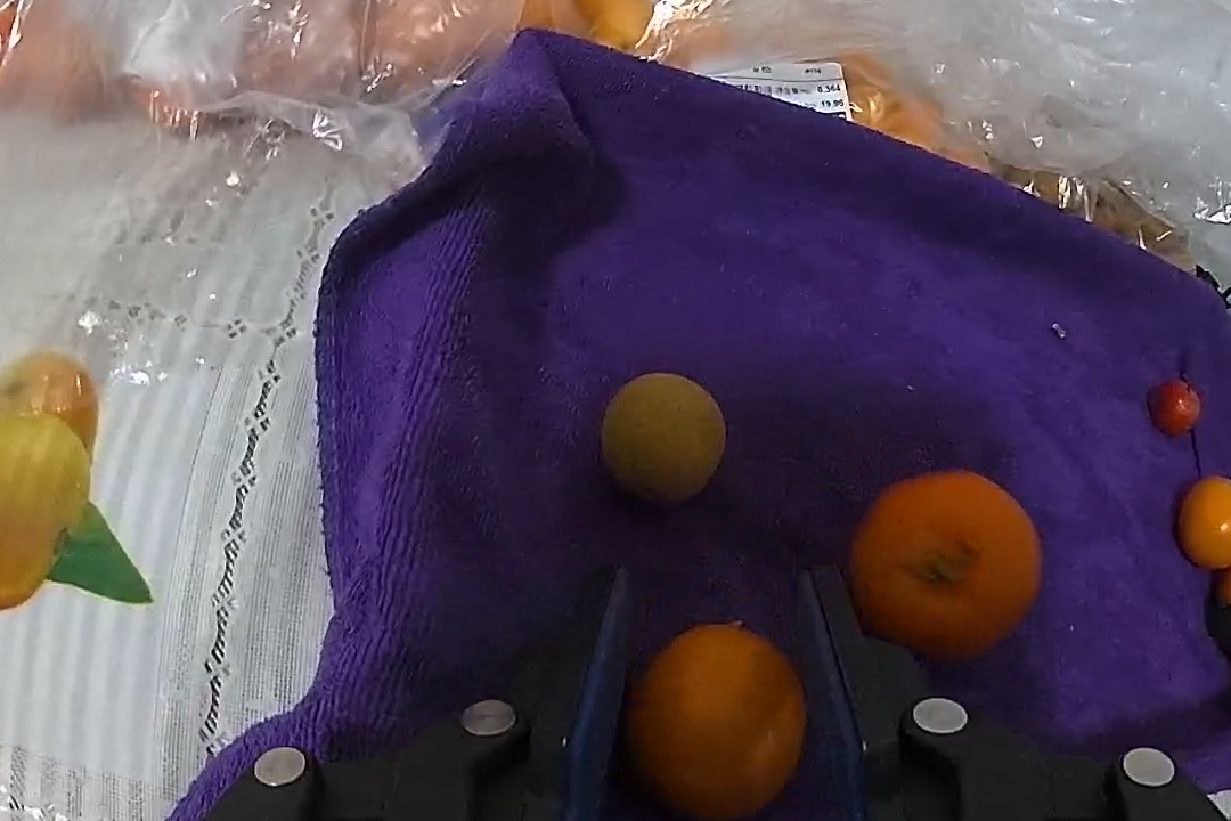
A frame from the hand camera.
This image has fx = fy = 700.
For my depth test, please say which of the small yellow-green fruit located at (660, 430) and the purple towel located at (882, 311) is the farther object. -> purple towel
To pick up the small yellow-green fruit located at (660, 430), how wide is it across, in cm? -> 2.5
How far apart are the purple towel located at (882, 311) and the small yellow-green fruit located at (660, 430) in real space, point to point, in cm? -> 10.8
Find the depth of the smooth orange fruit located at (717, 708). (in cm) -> 10.8
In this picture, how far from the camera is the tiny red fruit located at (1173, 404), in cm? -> 24.1
